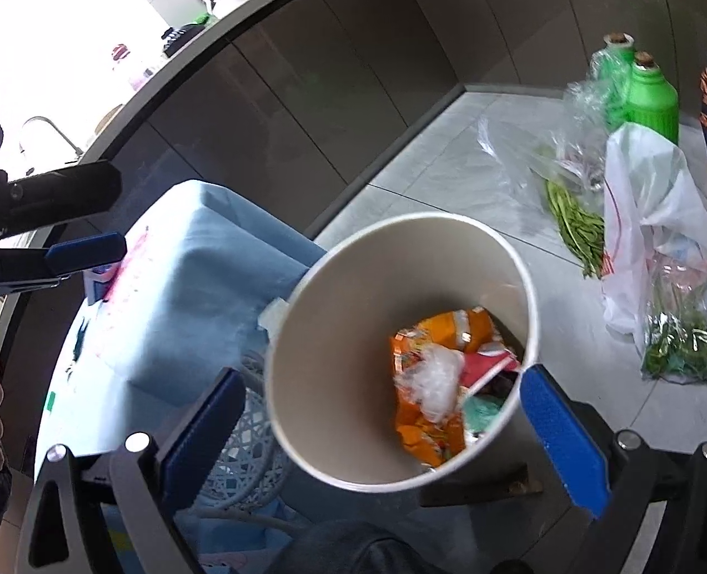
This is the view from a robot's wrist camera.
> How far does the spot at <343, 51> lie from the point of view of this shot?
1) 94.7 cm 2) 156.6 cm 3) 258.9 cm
1) 94.7 cm
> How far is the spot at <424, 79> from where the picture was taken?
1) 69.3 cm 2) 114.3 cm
2) 114.3 cm
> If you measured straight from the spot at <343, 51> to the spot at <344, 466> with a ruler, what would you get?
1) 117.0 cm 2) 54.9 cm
1) 117.0 cm
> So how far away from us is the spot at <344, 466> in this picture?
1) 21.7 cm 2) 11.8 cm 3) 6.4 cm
1) 21.7 cm
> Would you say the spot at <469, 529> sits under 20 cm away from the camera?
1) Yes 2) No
2) No
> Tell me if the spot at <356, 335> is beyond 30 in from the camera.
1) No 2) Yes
1) No
